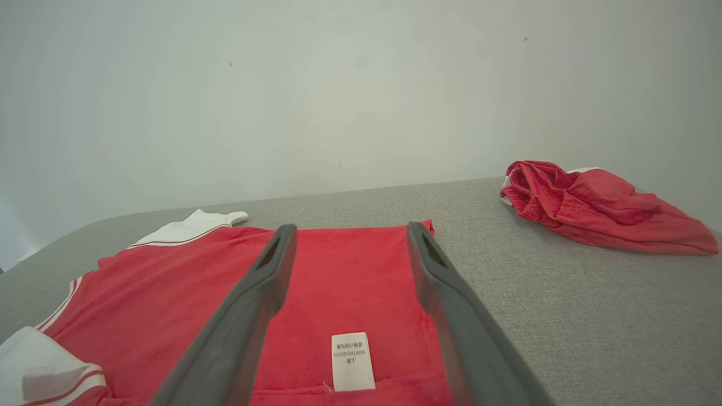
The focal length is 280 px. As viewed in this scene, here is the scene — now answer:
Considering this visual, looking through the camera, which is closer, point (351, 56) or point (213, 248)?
point (213, 248)

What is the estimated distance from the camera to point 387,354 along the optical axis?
0.203m

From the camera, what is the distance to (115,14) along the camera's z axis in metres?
0.542

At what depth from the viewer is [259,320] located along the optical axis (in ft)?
0.239

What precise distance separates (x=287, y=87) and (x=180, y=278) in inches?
17.47

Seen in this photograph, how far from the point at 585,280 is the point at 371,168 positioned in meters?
0.473

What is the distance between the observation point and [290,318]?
23.9 cm

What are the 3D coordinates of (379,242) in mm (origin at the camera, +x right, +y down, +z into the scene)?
(21, 21, 316)

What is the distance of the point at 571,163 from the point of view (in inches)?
22.95

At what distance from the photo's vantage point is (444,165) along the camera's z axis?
618 millimetres

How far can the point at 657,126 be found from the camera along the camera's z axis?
52.9 cm

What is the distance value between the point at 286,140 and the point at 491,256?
51.6 cm

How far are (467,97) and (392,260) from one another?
1.416 feet

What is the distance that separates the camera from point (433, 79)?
54.2 cm

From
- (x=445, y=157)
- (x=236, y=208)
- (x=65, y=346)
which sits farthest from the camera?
(x=445, y=157)

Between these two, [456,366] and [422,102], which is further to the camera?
[422,102]

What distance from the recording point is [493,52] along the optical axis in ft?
1.670

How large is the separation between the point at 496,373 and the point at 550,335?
7.34 inches

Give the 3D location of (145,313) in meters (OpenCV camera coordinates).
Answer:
(-0.216, 0.090, 0.272)

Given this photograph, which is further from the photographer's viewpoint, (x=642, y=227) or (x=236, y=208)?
(x=236, y=208)

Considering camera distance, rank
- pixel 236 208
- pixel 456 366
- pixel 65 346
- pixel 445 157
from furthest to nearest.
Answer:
pixel 445 157
pixel 236 208
pixel 65 346
pixel 456 366

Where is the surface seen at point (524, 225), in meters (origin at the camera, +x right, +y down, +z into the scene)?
(0.189, 0.001, 0.316)

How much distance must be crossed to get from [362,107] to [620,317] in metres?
0.530
